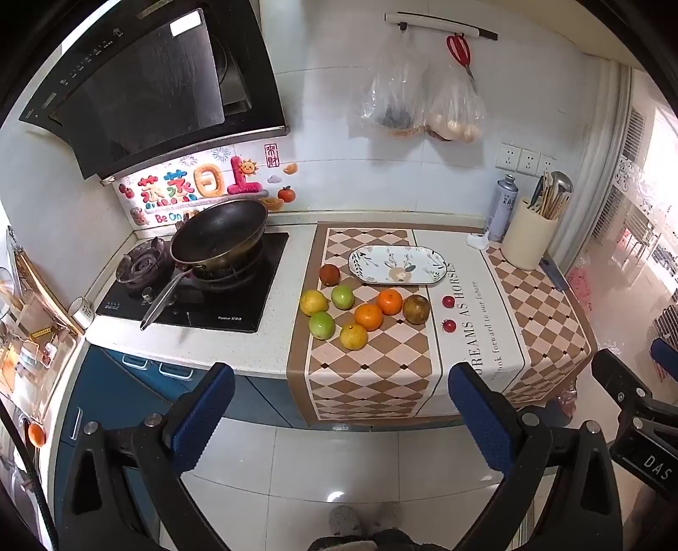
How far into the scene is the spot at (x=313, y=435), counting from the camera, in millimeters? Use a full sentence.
The estimated depth of the spot at (x=313, y=435) from the camera is 1116 millimeters.

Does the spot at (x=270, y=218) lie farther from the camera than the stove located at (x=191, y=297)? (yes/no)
yes

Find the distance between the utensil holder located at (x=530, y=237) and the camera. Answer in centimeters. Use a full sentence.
The utensil holder located at (x=530, y=237) appears at a camera distance of 64 centimeters.

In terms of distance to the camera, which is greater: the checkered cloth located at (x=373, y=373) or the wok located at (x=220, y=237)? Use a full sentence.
Between the checkered cloth located at (x=373, y=373) and the wok located at (x=220, y=237), the more distant from the lens is the wok.

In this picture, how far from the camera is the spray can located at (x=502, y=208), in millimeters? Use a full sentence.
The spray can located at (x=502, y=208) lies at roughly 732 millimeters from the camera.

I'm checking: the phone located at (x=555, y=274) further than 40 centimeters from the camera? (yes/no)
yes

